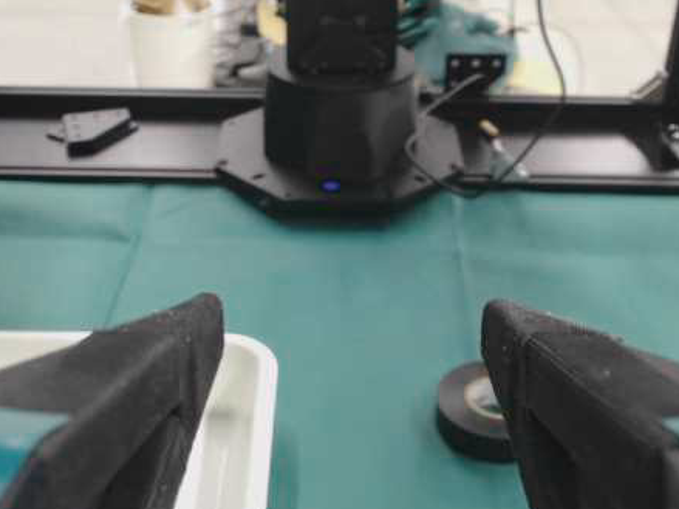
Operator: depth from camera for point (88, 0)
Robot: 359.1cm from the camera.
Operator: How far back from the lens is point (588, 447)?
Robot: The camera is 11.3cm from point (588, 447).
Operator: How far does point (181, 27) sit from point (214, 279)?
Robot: Around 204.1cm, point to point.
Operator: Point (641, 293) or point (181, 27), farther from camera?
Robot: Point (181, 27) is further away.
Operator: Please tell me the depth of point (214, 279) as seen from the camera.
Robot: I'd estimate 69.4cm.
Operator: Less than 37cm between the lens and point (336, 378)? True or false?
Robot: false
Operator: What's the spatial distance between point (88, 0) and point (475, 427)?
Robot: It's about 336.7cm.
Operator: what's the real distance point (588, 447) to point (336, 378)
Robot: approx 49.1cm
